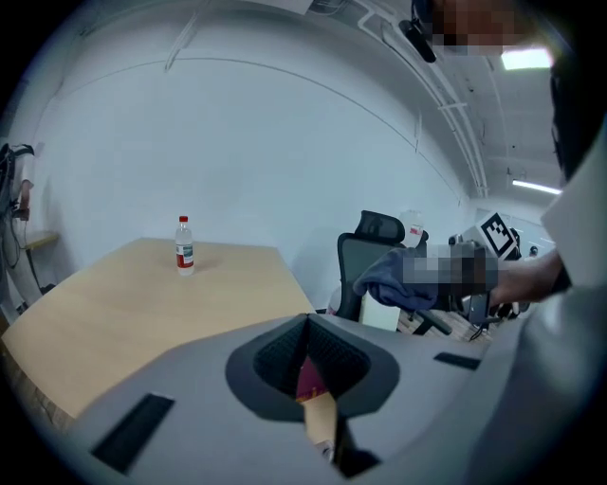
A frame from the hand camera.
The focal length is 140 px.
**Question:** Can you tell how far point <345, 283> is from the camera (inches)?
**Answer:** roughly 31.6 in

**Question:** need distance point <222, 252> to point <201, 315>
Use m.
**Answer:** roughly 0.517 m

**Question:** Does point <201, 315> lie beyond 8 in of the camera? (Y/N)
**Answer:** Y

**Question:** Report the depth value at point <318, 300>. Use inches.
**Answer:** roughly 55.3 in

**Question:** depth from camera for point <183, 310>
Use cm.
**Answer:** roughly 31.2 cm

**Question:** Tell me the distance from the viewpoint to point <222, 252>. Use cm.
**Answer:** roughly 77.5 cm

